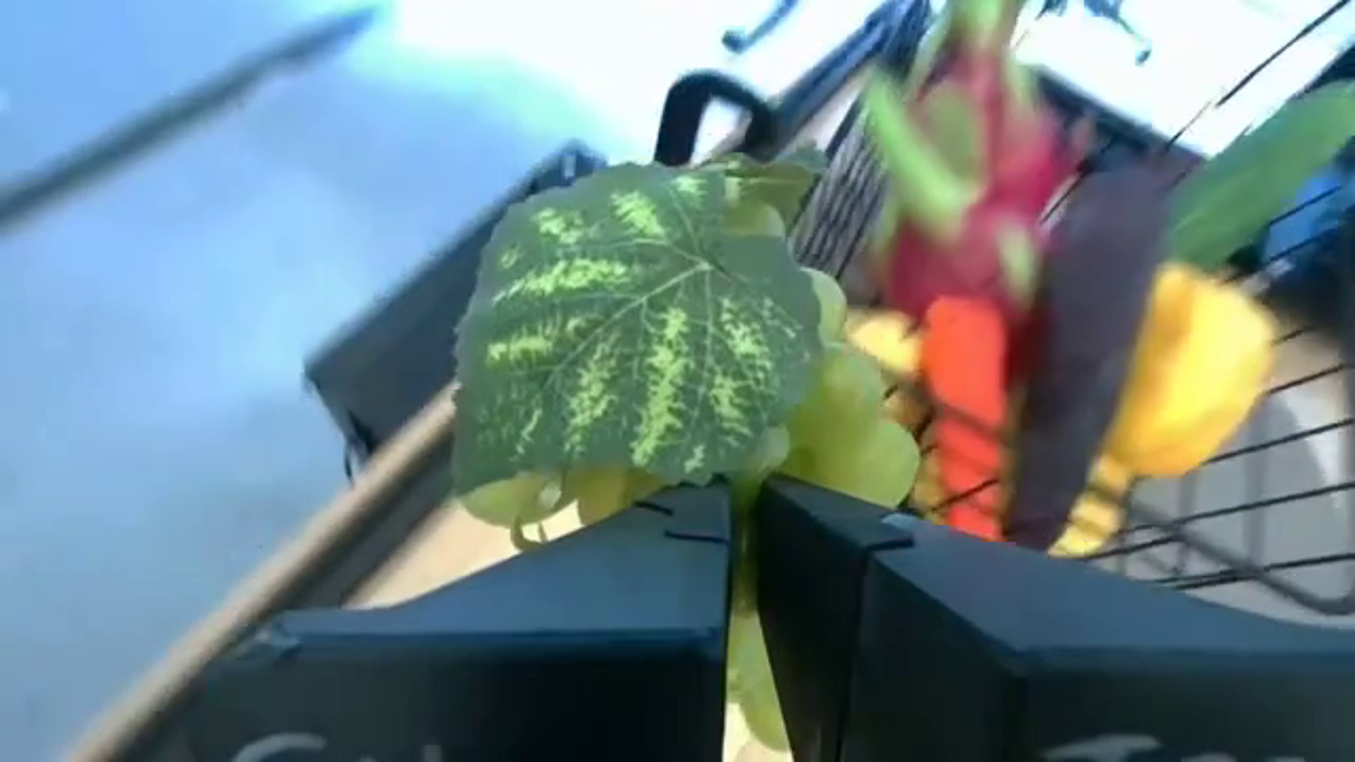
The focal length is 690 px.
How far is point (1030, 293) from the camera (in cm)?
28.3
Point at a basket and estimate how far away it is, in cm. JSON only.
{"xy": [1235, 532], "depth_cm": 36.9}
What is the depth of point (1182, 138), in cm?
51.7
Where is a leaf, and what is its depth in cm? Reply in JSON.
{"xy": [638, 341], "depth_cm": 10.1}
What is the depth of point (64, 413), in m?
0.997
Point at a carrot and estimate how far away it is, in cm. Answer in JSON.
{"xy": [966, 329], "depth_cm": 28.0}
